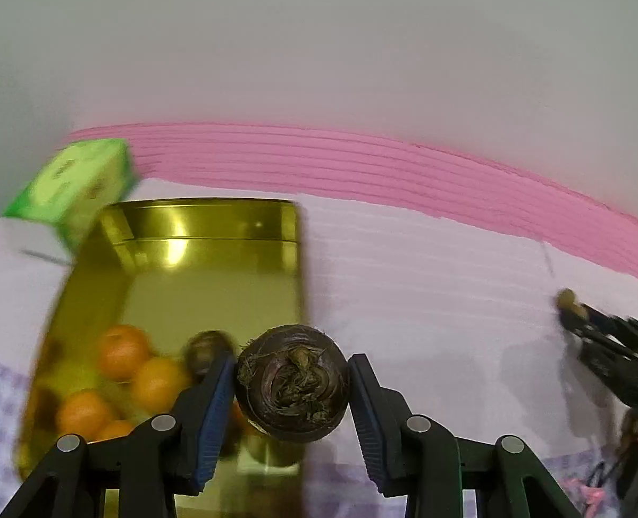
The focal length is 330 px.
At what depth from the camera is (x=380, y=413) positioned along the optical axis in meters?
0.080

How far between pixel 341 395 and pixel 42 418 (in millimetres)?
195

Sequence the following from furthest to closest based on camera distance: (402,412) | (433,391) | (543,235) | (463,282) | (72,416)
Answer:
(543,235)
(463,282)
(433,391)
(72,416)
(402,412)

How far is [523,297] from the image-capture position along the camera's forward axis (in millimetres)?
278

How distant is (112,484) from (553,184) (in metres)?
0.598

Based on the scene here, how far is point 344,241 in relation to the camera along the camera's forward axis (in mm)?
300

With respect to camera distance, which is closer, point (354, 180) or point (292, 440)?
point (292, 440)

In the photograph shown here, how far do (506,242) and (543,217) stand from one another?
0.369 feet

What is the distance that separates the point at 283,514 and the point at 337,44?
1.520ft

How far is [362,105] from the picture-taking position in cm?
40.4

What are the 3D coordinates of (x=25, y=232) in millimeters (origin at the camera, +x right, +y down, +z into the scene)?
(-289, -31, 227)

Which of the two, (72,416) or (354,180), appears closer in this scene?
(72,416)

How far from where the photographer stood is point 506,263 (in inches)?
12.00

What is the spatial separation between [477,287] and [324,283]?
0.145 m

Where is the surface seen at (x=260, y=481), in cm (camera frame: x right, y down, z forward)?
(-3.2, 13.4, 16.2)

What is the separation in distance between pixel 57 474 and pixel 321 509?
162mm

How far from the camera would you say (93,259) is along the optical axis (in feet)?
0.731

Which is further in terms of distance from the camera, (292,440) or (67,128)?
(67,128)

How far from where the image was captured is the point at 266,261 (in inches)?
10.76

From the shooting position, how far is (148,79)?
376 millimetres

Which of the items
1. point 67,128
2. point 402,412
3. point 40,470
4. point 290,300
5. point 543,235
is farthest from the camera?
point 67,128

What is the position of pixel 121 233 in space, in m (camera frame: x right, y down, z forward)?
(-0.182, -0.026, 0.264)

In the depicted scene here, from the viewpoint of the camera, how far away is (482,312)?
10.30 inches
